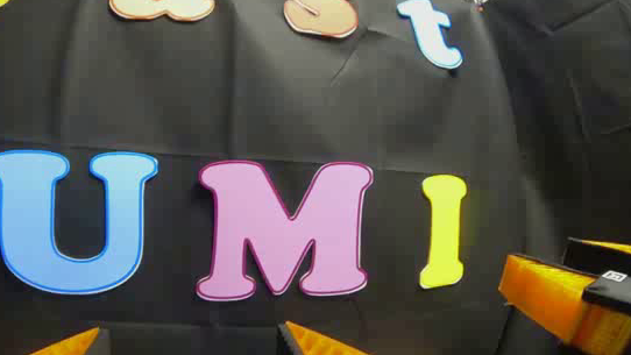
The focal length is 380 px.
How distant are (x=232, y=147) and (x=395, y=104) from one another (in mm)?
395

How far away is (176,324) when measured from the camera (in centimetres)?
63.3

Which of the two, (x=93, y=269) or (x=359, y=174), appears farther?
(x=359, y=174)

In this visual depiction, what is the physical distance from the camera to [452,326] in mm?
887

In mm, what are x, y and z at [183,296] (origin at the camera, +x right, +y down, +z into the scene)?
(-237, 260, 640)

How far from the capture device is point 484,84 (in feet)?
3.17

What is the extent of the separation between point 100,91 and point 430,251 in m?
0.82

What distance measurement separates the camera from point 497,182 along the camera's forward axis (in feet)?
3.12

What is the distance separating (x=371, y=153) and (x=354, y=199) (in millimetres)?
121

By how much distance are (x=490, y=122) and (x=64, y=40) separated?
1.07 metres

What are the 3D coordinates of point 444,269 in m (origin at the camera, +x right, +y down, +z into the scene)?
(0.334, 0.249, 0.866)

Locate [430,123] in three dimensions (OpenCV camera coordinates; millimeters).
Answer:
(285, -140, 869)

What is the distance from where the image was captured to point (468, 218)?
899mm

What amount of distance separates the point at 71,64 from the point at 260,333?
2.383 feet

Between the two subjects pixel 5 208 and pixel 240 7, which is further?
pixel 240 7

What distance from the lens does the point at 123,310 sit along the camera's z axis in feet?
1.95

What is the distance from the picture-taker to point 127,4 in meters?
0.63

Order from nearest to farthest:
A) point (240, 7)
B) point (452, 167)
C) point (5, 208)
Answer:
point (5, 208) → point (240, 7) → point (452, 167)

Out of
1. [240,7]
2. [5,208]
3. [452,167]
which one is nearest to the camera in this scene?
[5,208]

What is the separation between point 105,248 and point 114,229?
4.4 cm

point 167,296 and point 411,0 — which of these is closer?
point 167,296

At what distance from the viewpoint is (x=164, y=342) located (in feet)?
2.04

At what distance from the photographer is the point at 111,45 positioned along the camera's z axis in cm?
61.0
